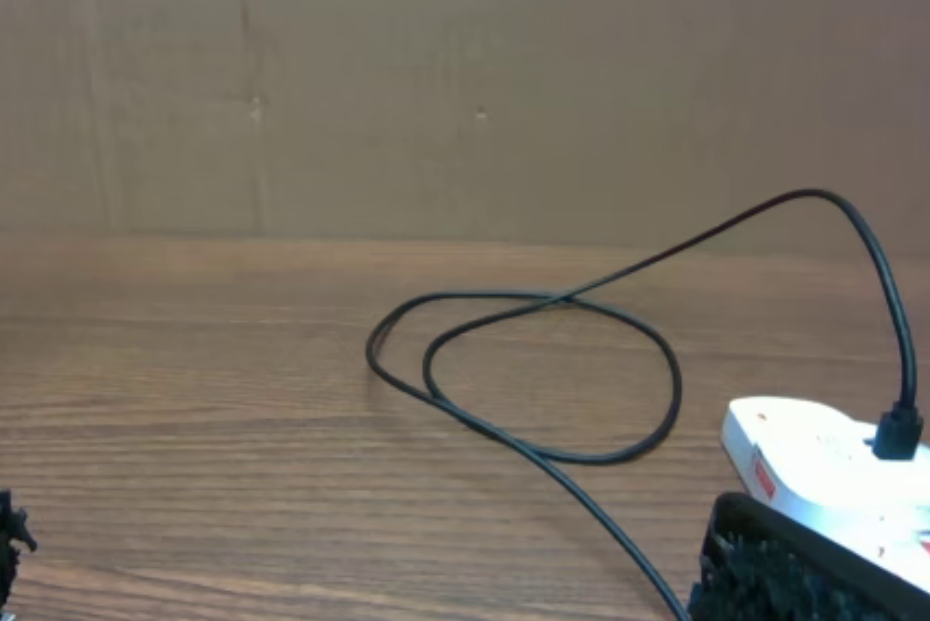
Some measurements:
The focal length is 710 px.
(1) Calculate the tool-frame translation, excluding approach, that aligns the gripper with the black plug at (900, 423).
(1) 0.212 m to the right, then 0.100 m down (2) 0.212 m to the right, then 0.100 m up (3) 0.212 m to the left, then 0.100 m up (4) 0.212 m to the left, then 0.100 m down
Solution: (1)
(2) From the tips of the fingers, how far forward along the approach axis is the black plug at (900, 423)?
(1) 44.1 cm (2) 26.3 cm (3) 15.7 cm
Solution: (3)
